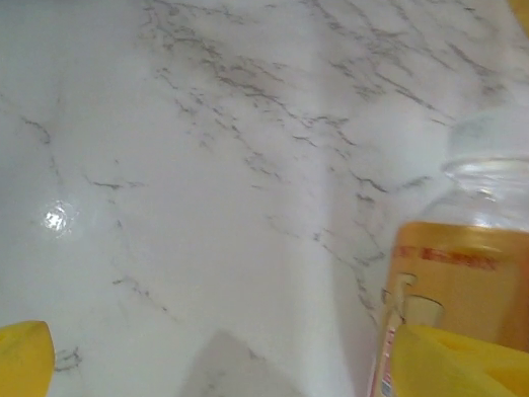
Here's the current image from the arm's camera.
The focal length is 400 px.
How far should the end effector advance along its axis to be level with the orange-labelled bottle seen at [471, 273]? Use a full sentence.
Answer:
Along the tool axis, the orange-labelled bottle seen at [471, 273] sits beyond the tool tip by 16mm.
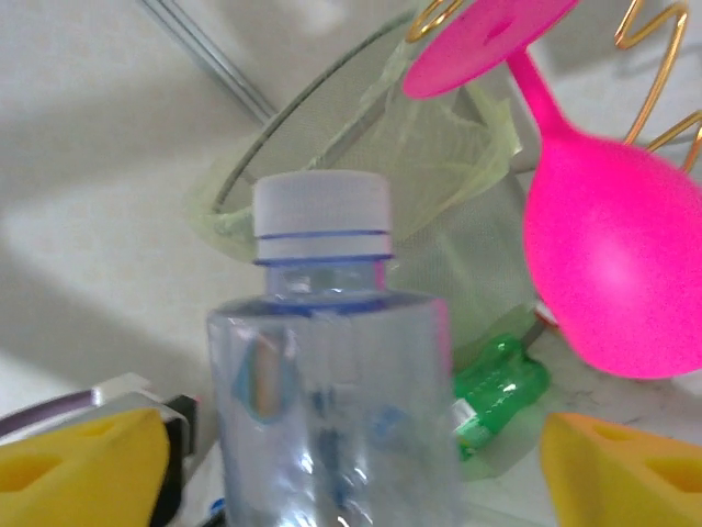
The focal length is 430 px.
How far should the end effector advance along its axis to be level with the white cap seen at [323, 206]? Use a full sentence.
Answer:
Along the tool axis, the white cap seen at [323, 206] sits beyond the tool tip by 25mm.
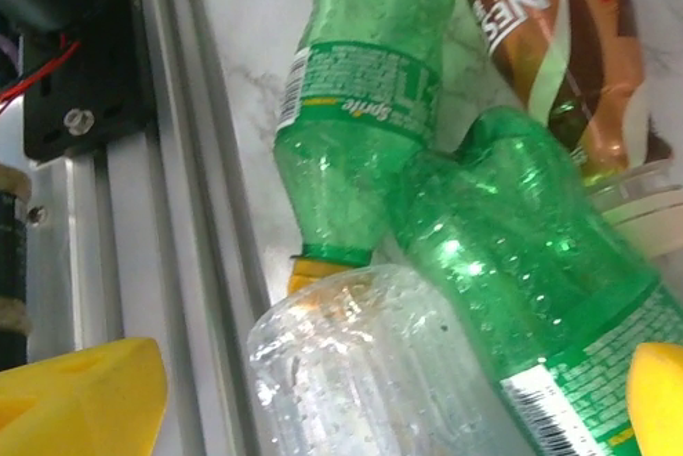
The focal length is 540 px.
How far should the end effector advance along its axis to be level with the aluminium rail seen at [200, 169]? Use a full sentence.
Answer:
Along the tool axis, the aluminium rail seen at [200, 169] sits beyond the tool tip by 163mm.
